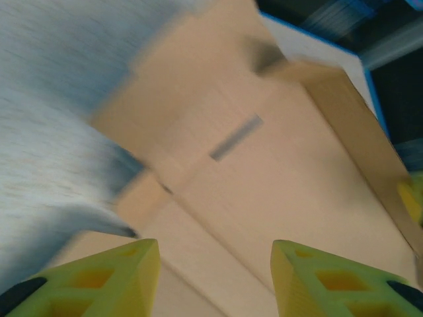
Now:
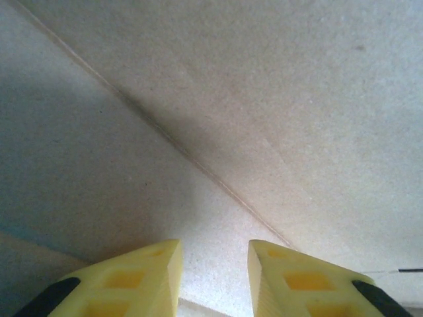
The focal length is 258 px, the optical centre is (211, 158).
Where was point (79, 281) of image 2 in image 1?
on the gripper
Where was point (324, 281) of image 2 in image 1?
on the gripper
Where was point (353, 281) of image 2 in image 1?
on the gripper
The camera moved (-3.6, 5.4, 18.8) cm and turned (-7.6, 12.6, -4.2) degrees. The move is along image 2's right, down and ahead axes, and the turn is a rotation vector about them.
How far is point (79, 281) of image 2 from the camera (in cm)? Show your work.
In image 1: it moves with the camera, so can't triangulate
Depth by eye ≈ 6.3 cm
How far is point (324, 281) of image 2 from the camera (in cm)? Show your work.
In image 1: it moves with the camera, so can't triangulate
Depth by eye ≈ 6.3 cm
